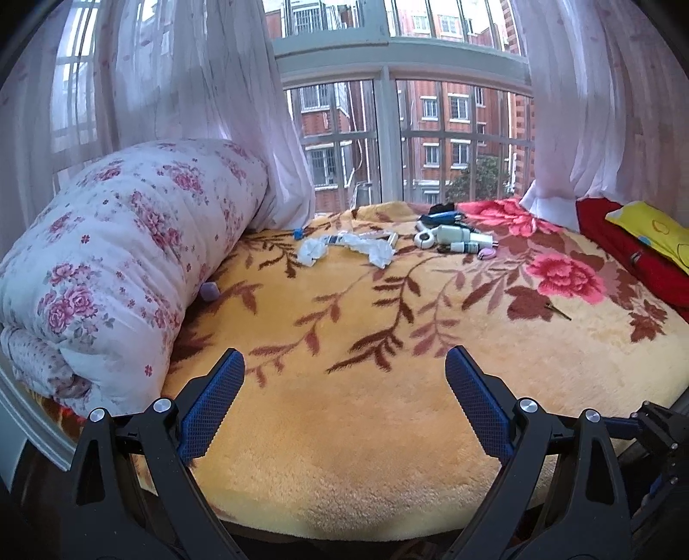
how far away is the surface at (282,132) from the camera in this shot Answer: 0.573 m
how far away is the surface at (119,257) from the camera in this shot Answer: 0.197 m
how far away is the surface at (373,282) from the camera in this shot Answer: 0.437 m
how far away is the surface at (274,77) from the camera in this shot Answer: 0.482 m
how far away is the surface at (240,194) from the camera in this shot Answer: 0.486 m
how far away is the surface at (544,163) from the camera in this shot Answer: 0.517 m
